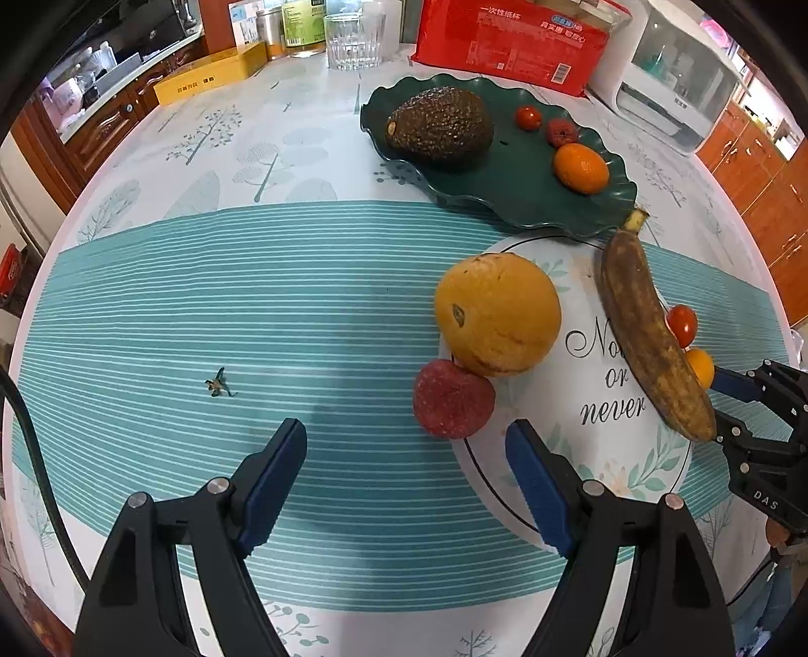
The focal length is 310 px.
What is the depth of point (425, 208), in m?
0.185
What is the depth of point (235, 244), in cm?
16.8
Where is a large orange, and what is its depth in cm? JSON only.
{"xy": [498, 321], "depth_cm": 10.7}
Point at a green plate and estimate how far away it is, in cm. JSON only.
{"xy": [510, 197], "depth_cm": 18.9}
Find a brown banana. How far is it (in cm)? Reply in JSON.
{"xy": [651, 333], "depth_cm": 12.9}
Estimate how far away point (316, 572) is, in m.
0.107
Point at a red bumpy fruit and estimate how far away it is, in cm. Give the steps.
Position in the image: (451, 399)
Edge pixels: (414, 384), (487, 421)
Span in the image = √((487 - 414)² + (421 - 384)²) = 82 px
Real span ≈ 3.2 cm
Distance = focal length × real span / span in the image = 310 × 3.2 / 82 = 12.1 cm
